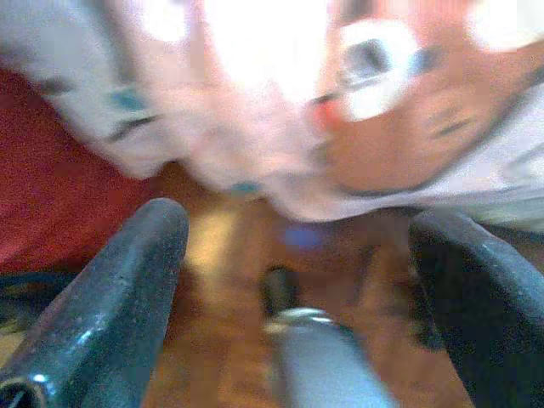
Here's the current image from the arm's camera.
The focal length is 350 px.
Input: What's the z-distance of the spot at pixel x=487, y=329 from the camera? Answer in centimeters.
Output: 7
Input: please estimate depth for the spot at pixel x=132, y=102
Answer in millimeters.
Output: 292
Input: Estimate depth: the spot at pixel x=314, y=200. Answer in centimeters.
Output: 35
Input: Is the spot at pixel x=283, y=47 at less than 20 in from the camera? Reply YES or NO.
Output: YES
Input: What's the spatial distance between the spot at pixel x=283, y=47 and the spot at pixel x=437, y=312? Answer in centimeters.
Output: 19
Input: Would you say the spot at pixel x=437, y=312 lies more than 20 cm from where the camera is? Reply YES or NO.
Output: NO
